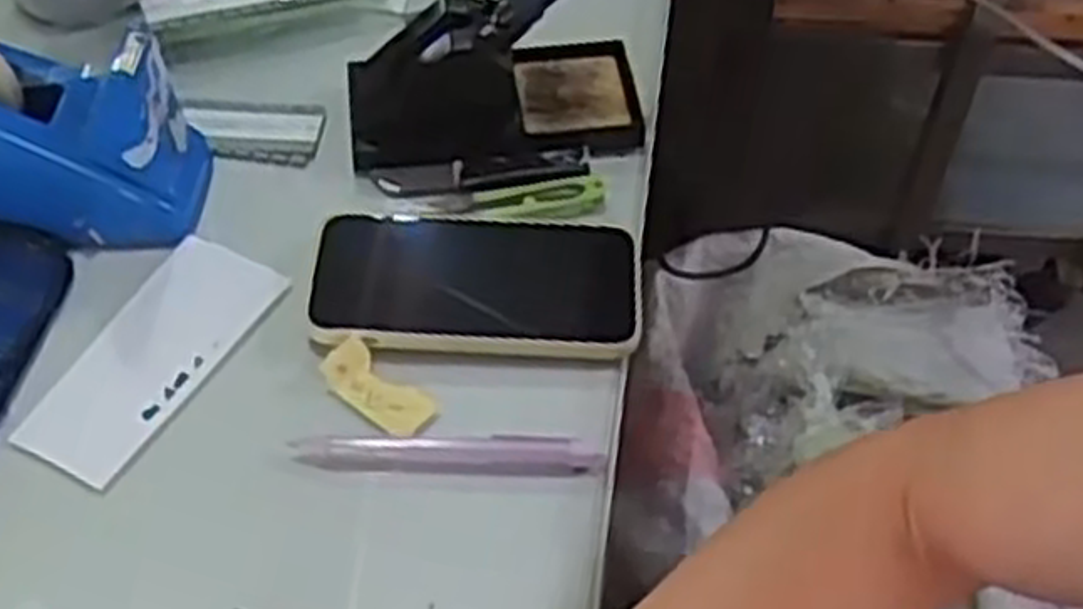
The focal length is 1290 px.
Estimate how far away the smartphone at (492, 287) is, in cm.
63.9
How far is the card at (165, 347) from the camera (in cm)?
62.6
